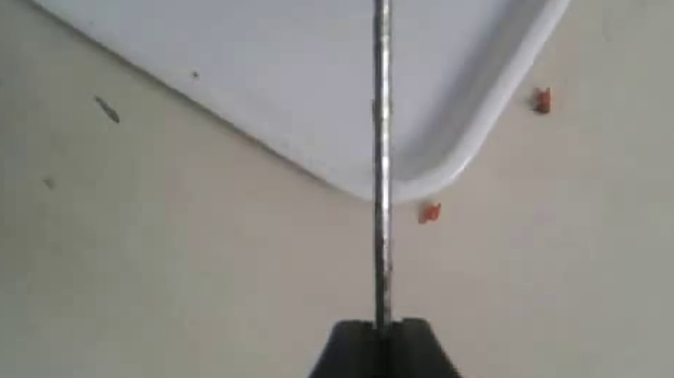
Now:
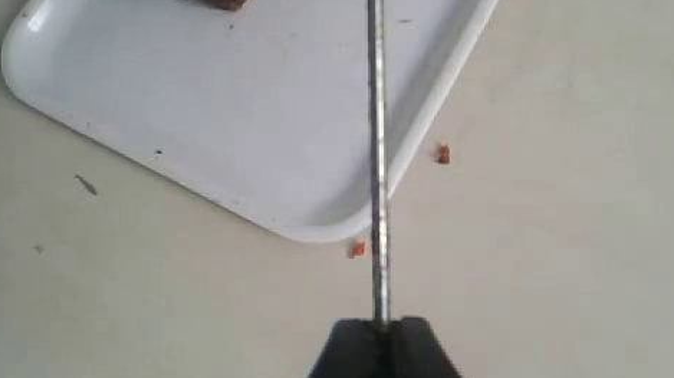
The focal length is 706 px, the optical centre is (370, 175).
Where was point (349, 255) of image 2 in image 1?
[421, 219]
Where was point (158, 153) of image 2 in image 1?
[195, 76]
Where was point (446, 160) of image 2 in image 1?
[545, 108]
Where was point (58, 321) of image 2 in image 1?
[71, 268]
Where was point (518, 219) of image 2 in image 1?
[633, 189]
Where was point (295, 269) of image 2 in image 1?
[353, 230]
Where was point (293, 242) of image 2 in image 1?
[353, 196]
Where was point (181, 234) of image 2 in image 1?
[219, 178]
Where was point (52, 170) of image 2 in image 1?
[67, 89]
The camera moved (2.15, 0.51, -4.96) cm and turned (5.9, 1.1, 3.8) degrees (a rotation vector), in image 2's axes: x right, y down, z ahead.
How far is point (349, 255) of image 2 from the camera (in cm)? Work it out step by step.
In image 1: (421, 219)
Lens distortion: small
Corrected for the turn = (421, 219) rotated by (-5.9, -1.1, -3.8) degrees = (413, 289)
Parallax in x = 413 - 349 = 64 px
Pixels from centre = 413 - 370 = 43 px
Depth = (focal length * move right - pixels from centre * move ahead) / parallax = (706 * 2.15 - 43 * (-4.96)) / 64 = (1517.9 - (-213.28)) / 64 = 1731.18 / 64 = 27.0 cm
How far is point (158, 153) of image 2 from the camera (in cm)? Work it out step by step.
In image 1: (195, 76)
Lens distortion: small
Corrected for the turn = (195, 76) rotated by (-5.9, -1.1, -3.8) degrees = (178, 161)
Parallax in x = 178 - 158 = 20 px
Pixels from centre = 178 - 370 = -192 px
Depth = (focal length * move right - pixels from centre * move ahead) / parallax = (706 * 2.15 - (-192) * (-4.96)) / 20 = (1517.9 - 952.32) / 20 = 565.58 / 20 = 28.3 cm
